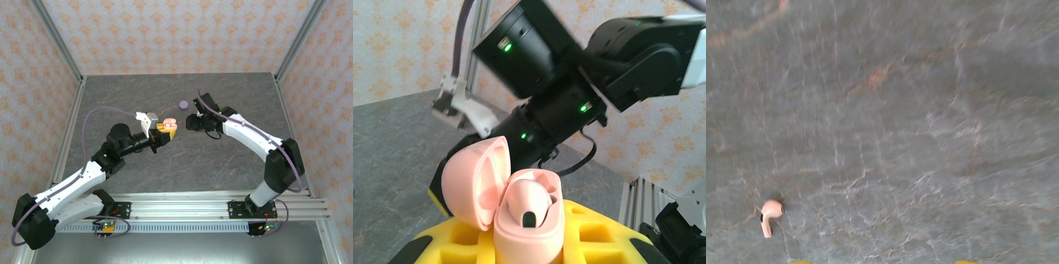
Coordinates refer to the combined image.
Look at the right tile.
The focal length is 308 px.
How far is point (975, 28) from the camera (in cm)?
21.5
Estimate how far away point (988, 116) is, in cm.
21.1
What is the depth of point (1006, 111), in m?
0.207
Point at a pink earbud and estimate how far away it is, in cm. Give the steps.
Position in the image: (769, 214)
Opposite edges: (762, 230), (777, 200)
Span in pixels = sqrt((777 - 762)**2 + (230 - 200)**2) = 34 px
Actual span ~ 2.7 cm
Depth = focal length * actual span / span in pixels = 308 * 2.7 / 34 = 24.5 cm
